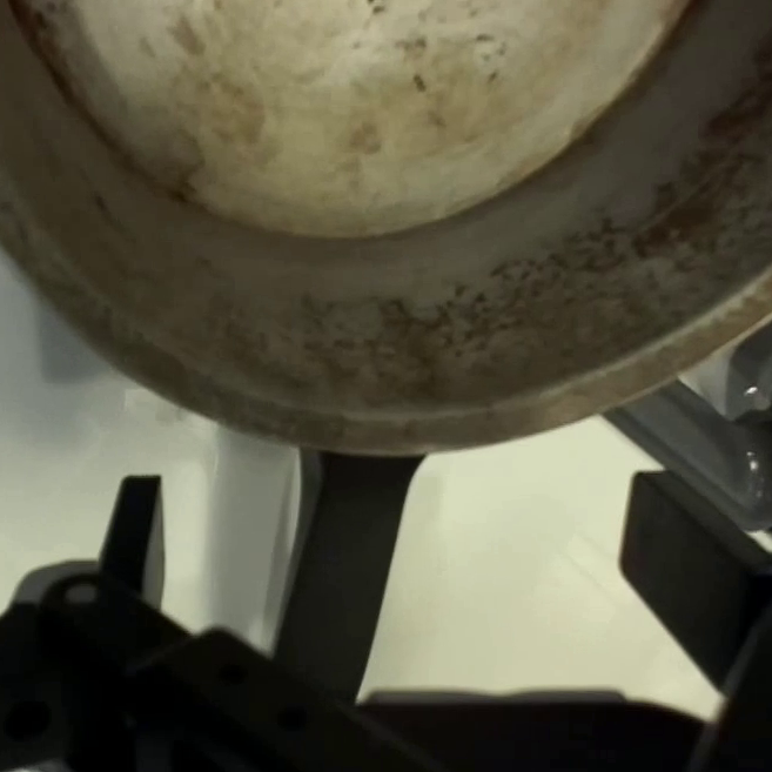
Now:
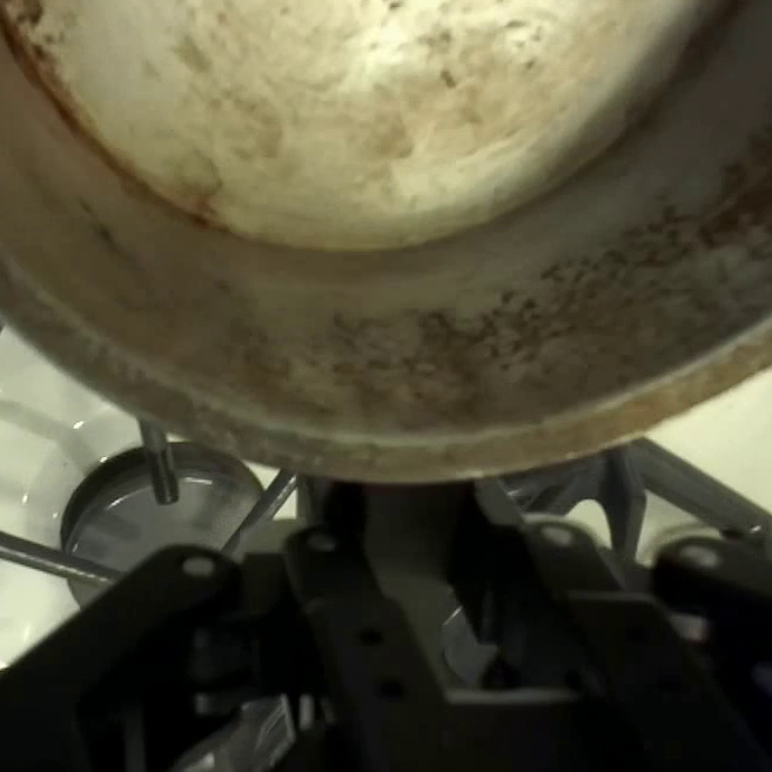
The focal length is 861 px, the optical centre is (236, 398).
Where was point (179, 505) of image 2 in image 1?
out of view
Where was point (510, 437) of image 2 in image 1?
moved
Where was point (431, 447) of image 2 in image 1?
moved
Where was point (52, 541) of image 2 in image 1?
out of view
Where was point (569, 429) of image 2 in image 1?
moved
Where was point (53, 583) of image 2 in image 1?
out of view
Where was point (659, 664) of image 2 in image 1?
on the gripper
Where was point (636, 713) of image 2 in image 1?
on the gripper
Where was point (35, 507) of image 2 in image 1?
out of view
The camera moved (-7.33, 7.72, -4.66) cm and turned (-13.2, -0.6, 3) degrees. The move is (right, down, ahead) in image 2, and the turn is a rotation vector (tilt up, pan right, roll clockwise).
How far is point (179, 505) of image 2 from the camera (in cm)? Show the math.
Same point in image 1: out of view, so can't triangulate
Estimated depth ≈ 30.5 cm
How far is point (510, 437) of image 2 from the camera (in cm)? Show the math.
Same point in image 1: it moved, so can't triangulate
Estimated depth ≈ 12.1 cm
